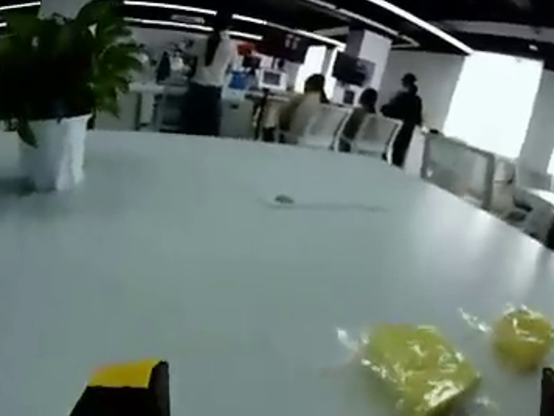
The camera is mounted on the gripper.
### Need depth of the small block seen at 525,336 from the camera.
~0.269 metres

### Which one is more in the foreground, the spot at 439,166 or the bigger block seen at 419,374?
the bigger block seen at 419,374

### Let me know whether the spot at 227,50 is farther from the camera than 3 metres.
nope

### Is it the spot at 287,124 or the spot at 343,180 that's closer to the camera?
the spot at 343,180

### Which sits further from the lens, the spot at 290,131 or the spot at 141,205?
the spot at 290,131

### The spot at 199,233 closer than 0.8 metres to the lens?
yep

